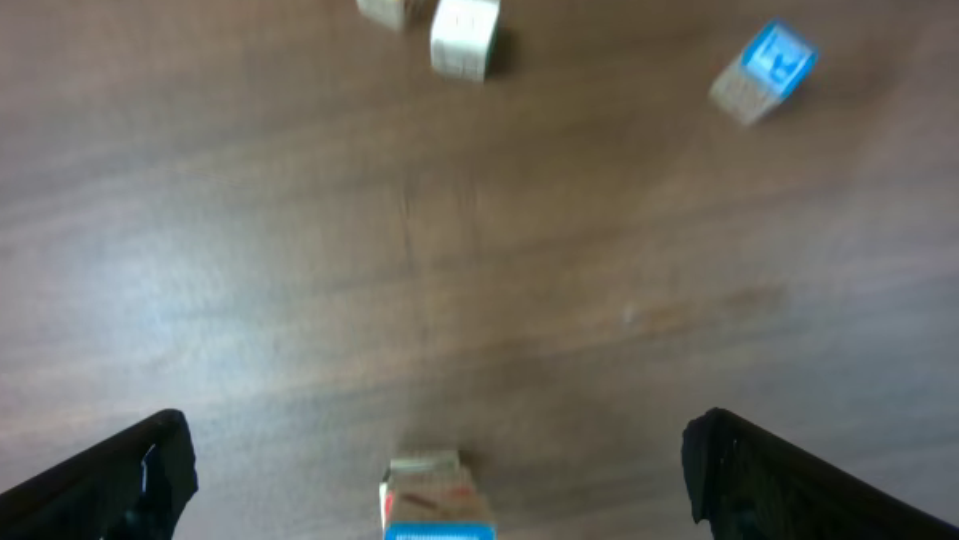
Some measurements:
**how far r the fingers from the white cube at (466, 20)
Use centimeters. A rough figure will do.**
23 centimeters.

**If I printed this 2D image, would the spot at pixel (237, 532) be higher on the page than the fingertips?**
No.

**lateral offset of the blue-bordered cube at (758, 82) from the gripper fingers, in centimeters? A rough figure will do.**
Right by 16 centimeters.

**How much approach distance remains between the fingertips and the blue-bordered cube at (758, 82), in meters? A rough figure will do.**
0.20 meters.

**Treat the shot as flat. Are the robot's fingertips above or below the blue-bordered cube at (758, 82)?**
Below.

